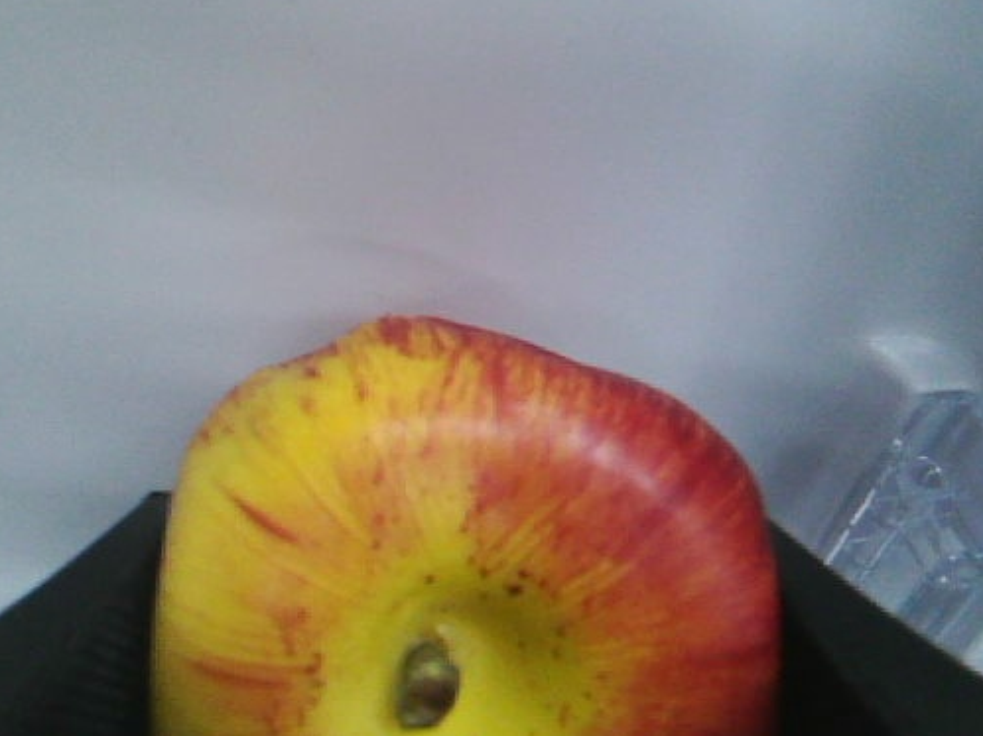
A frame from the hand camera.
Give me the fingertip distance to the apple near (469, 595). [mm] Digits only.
24
